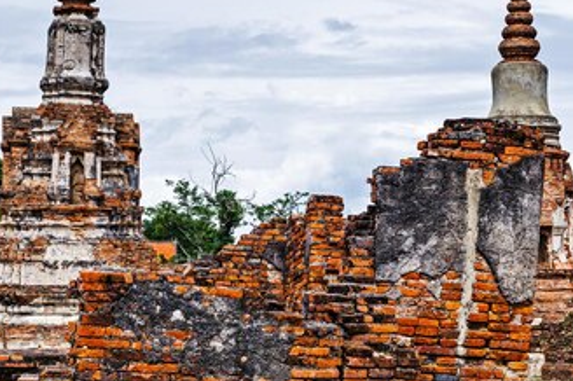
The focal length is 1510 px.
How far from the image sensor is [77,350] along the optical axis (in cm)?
762

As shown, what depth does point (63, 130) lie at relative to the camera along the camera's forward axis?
25.6 m

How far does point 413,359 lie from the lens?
27.2 ft

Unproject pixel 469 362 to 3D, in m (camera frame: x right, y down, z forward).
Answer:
(1.06, 1.00, 8.67)

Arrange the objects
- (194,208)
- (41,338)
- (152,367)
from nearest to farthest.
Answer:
1. (152,367)
2. (41,338)
3. (194,208)

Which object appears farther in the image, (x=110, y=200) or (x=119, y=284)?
(x=110, y=200)

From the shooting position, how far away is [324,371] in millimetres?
7916

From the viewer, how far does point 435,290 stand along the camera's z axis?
8.61 m

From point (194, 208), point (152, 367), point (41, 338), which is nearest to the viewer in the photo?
point (152, 367)

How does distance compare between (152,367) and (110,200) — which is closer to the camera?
(152,367)

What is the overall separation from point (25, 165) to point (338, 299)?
18.0 meters

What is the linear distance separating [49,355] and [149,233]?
41252 millimetres

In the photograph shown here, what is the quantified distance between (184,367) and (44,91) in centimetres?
1899

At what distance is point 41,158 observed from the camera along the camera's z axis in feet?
83.8

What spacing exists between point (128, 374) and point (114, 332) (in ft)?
0.74

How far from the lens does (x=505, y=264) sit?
868 centimetres

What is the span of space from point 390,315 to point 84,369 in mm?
1806

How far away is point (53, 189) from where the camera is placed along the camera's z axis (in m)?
25.3

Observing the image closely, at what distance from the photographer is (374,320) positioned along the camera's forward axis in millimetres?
8363

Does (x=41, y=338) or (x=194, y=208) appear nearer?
(x=41, y=338)

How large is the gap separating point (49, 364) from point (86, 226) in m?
17.3

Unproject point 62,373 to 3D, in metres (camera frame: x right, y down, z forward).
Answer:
(-1.13, 0.92, 7.62)

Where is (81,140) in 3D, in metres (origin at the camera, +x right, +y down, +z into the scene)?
(-3.47, -0.84, 25.63)
